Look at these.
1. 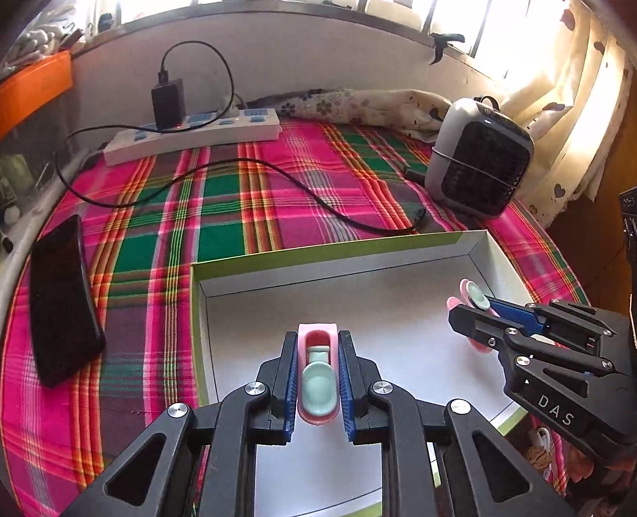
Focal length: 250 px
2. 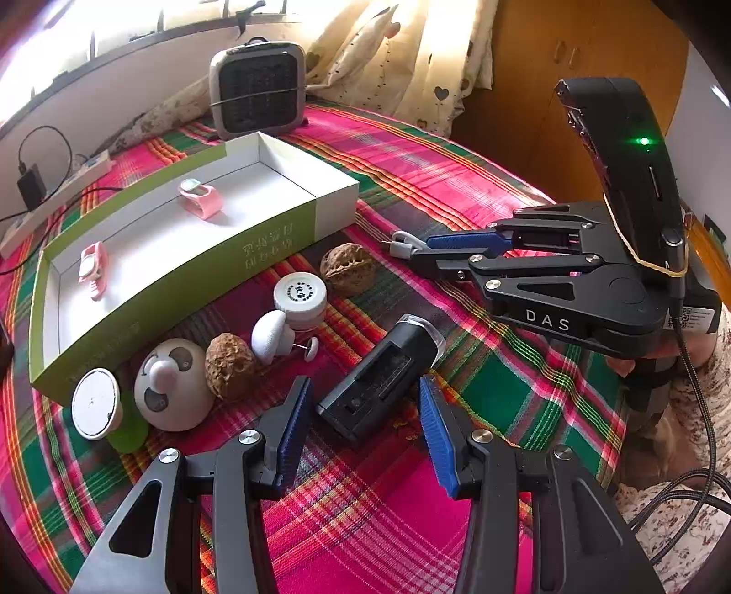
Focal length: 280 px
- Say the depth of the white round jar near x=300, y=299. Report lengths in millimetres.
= 134
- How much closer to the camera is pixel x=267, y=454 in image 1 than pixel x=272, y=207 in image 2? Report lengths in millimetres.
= 102
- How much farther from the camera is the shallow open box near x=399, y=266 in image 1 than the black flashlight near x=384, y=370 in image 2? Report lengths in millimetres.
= 77
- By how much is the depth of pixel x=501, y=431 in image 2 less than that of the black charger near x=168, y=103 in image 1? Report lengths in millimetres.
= 120
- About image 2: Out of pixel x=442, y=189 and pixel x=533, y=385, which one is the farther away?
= pixel x=442, y=189
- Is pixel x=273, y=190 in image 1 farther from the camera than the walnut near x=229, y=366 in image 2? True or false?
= True
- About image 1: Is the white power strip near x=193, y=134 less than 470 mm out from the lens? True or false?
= True
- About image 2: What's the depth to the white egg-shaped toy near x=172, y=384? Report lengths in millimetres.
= 99
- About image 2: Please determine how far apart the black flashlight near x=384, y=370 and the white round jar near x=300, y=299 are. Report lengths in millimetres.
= 53
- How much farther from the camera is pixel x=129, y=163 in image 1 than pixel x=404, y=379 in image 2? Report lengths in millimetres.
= 139
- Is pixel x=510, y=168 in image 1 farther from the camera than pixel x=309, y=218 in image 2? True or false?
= True
